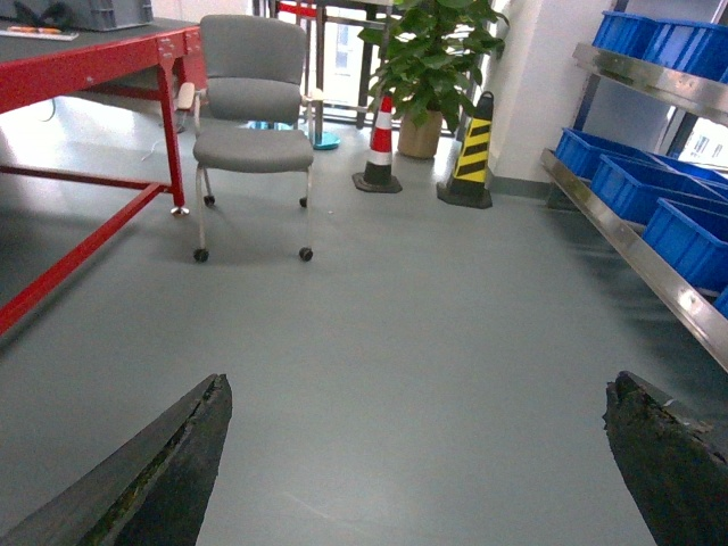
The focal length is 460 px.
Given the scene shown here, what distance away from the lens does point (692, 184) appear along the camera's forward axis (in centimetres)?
216.6

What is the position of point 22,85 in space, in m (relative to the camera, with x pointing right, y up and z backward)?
(-0.902, 0.510, -1.174)

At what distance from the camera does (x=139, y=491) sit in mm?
69

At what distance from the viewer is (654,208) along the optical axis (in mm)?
1873

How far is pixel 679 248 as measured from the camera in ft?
5.164

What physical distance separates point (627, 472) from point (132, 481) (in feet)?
0.298

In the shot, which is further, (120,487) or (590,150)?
(590,150)

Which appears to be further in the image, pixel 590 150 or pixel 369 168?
pixel 369 168

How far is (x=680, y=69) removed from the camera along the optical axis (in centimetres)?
164.3

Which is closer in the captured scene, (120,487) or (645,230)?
(120,487)

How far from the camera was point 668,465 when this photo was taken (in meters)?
0.080

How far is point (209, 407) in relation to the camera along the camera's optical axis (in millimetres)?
89

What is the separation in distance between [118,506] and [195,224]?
2.287 meters

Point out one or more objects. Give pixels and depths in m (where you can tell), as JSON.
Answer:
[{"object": "grey wheeled chair", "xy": [250, 125]}, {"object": "steel rack", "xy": [647, 262], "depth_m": 1.676}, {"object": "potted plant", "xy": [425, 56]}]

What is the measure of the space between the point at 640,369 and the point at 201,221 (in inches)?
72.00

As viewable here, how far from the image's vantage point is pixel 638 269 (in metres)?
1.718

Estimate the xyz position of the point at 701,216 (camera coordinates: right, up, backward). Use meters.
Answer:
(1.273, 0.255, -1.745)

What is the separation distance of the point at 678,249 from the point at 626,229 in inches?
11.20
